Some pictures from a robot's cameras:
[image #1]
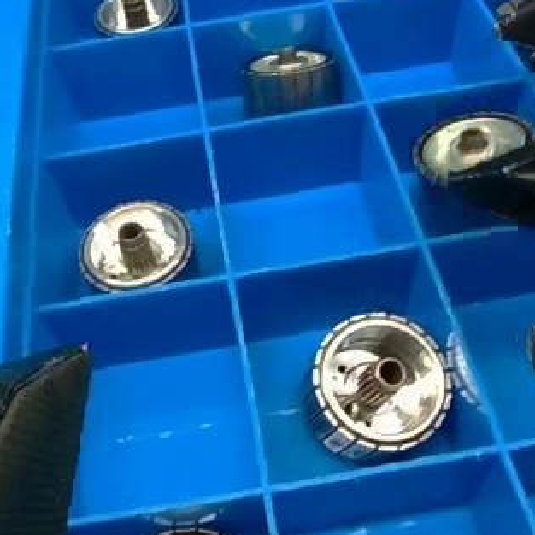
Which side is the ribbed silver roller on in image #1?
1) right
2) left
1

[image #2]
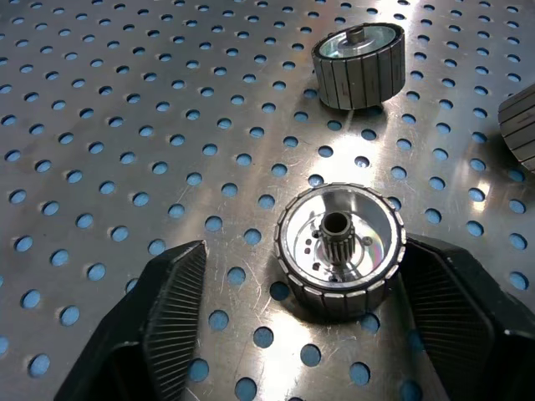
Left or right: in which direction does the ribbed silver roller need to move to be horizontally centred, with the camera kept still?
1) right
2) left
2

